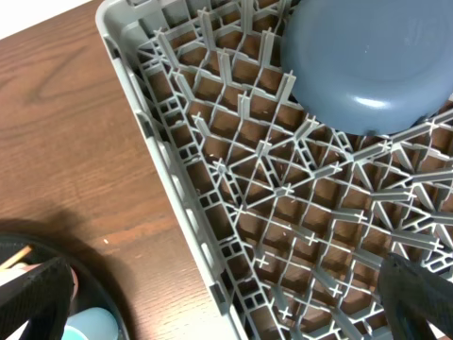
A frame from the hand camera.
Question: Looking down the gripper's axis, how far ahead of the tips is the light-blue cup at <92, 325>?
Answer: About 15.7 cm

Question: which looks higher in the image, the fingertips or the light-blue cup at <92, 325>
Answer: The fingertips

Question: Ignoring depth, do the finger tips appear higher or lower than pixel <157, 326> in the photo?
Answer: Higher

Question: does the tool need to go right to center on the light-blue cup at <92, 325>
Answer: No

